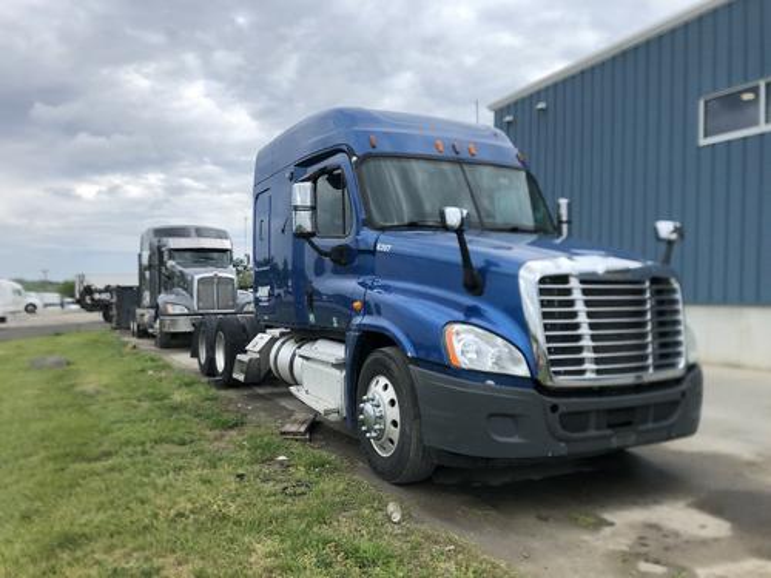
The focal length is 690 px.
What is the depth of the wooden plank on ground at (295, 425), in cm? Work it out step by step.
Opposite edges: (281, 426), (314, 426)
Real size ~ 32.5 cm
Apparent size = 314 - 281 = 33 px
Distance from the camera = focal length * real size / apparent size = 690 * 32.5 / 33 = 679.5 cm
